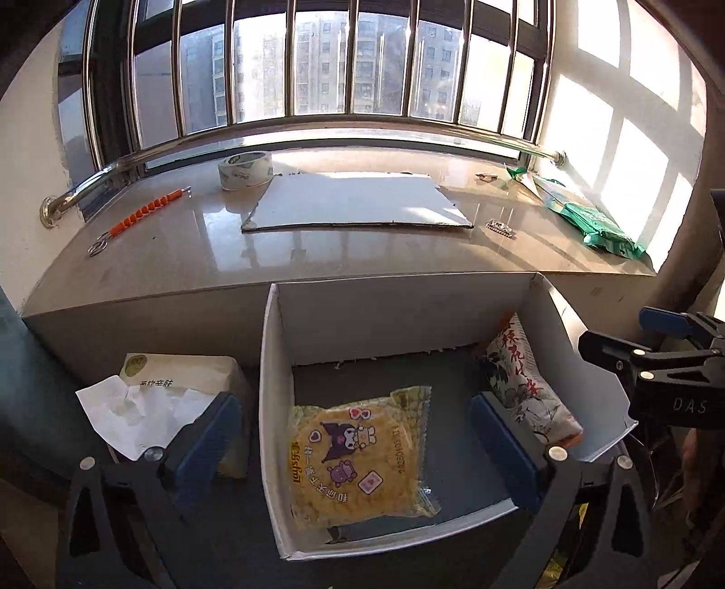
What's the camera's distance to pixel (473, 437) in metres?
0.250
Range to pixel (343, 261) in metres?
0.256
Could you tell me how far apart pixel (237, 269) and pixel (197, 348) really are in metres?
0.098
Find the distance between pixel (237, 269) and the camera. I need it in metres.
0.245
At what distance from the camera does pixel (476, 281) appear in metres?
0.259
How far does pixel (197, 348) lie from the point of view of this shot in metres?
0.261
